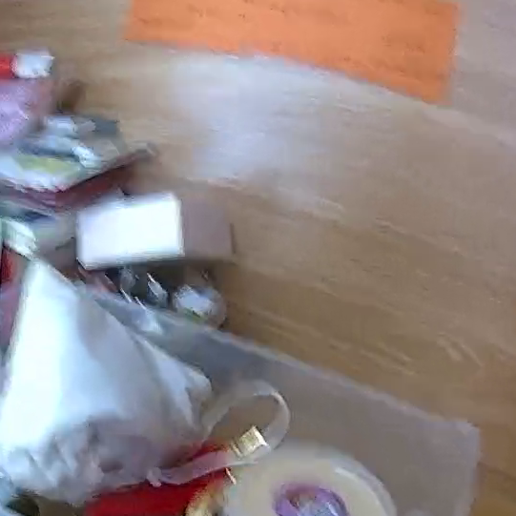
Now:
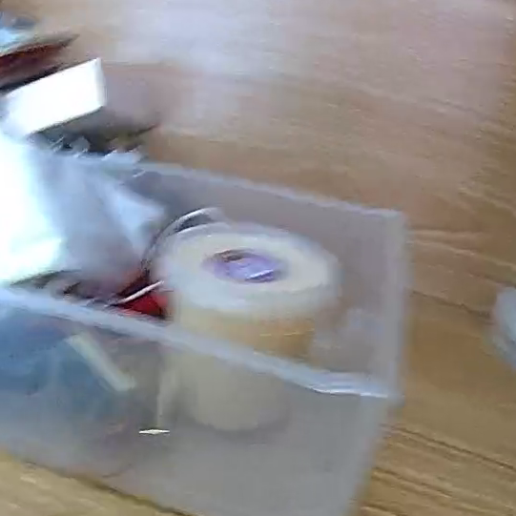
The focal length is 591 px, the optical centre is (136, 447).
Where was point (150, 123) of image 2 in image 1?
[229, 260]
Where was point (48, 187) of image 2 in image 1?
[118, 380]
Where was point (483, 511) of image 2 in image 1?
out of view
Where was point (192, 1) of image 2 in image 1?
[285, 129]
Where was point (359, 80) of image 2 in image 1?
[450, 240]
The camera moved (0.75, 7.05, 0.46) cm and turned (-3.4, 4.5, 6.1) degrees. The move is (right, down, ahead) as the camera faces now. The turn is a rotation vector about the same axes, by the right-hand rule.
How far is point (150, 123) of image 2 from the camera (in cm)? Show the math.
In image 1: (229, 260)
Lens distortion: too large to triangulate
Estimated depth ~ 36.0 cm
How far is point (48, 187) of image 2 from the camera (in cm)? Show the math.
In image 1: (118, 380)
Lens distortion: too large to triangulate
Estimated depth ~ 23.1 cm
